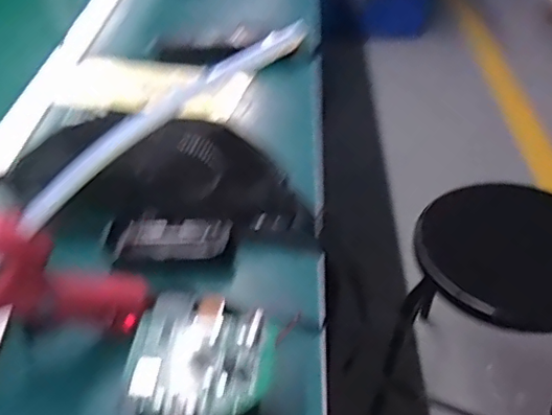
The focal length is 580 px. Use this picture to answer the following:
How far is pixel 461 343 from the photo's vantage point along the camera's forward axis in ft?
4.238

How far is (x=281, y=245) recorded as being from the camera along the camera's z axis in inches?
21.61

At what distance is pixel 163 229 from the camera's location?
1.815ft

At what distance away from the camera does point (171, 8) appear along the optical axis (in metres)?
1.083

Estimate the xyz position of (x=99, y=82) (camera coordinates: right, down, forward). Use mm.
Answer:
(-236, -168, 792)

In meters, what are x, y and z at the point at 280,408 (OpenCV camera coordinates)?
(0.003, 0.145, 0.421)

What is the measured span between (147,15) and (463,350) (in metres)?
0.953

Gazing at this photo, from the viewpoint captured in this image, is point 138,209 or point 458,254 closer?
point 138,209

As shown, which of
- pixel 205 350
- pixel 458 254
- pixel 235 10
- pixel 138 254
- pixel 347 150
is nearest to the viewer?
pixel 205 350

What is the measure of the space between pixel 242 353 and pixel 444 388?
0.996m

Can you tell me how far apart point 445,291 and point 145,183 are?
0.511 meters

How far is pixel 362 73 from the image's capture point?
228.9cm

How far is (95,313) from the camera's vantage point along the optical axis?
444 mm

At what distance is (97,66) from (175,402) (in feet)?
1.966

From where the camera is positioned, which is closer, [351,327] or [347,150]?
[351,327]

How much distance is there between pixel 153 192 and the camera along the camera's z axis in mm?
574

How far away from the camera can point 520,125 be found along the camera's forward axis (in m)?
1.986

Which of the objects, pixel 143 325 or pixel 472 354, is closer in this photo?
pixel 143 325

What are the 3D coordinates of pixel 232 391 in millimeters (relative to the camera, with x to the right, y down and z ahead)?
(-26, 112, 355)

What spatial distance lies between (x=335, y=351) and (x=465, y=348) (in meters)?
0.471

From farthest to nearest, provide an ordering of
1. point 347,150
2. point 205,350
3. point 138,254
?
1. point 347,150
2. point 138,254
3. point 205,350

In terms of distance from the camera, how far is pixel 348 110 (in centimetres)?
211.6

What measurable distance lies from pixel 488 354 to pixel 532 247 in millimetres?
414
